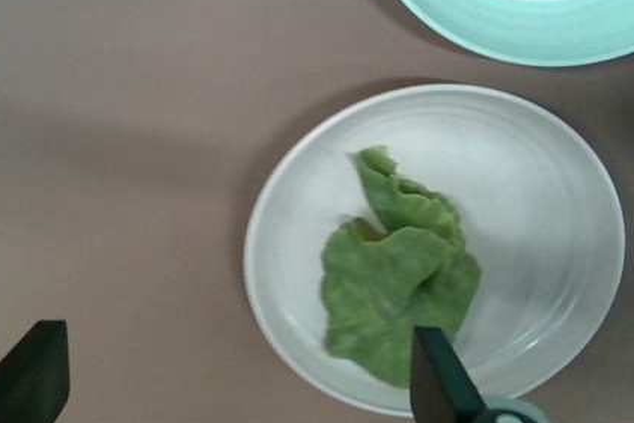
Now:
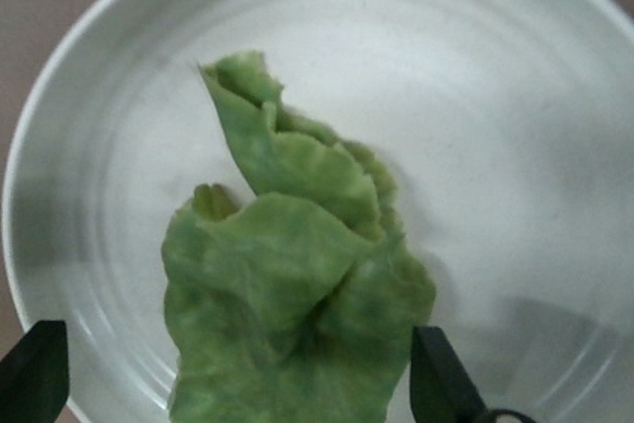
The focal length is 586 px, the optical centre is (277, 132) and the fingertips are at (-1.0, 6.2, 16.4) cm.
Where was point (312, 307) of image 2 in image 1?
[419, 283]
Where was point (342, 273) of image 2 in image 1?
[438, 264]
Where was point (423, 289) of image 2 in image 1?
[476, 270]
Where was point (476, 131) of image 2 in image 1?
[502, 185]
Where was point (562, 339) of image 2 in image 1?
[548, 293]
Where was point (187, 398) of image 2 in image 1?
[336, 340]
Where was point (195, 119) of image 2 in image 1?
[345, 181]
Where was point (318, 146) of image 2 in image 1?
[426, 200]
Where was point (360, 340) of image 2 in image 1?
[444, 299]
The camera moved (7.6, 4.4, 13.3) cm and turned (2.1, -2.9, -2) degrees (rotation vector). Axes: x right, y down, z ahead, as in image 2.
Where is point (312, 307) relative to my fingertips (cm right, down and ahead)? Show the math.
In image 1: (419, 283)
Lens distortion: small
Without the rotation = (419, 283) rotated by (-2.1, 2.9, 2) degrees = (447, 314)
Shift in x = 447 - 312 = 135 px
Pixels from centre = 447 - 277 = 170 px
Depth = (focal length * move right - pixels from centre * move ahead) / shift = (586 * 7.6 - 170 * 13.3) / 135 = (4453.6 - 2261) / 135 = 2192.6 / 135 = 16.2 cm
Right of the camera = (x - centre x) * depth / focal length = (312 - 277) * 16.2 / 586 = 1.0 cm
Down from the camera = (y - centre y) * depth / focal length = (307 - 132) * 16.2 / 586 = 4.8 cm
Offset = (right, down, depth) - fingertips = (1.0, 4.8, 16.2) - (-1.0, 6.2, 16.4) = (2.0, -1.4, -0.2) cm
Between the fingers? maybe
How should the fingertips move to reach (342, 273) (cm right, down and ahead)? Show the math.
In image 1: (438, 264)
Lens distortion: small
Without the rotation = (438, 264) rotated by (-2.1, 2.9, 2) degrees = (467, 295)
Shift in x = 467 - 342 = 125 px
Pixels from centre = 467 - 277 = 190 px
Depth = (focal length * move right - pixels from centre * move ahead) / shift = (586 * 7.6 - 190 * 13.3) / 125 = (4453.6 - 2527) / 125 = 1926.6 / 125 = 15.4 cm
Right of the camera = (x - centre x) * depth / focal length = (342 - 277) * 15.4 / 586 = 1.7 cm
Down from the camera = (y - centre y) * depth / focal length = (273 - 132) * 15.4 / 586 = 3.7 cm
Offset = (right, down, depth) - fingertips = (1.7, 3.7, 15.4) - (-1.0, 6.2, 16.4) = (2.7, -2.5, -1.0) cm
Between the fingers? no
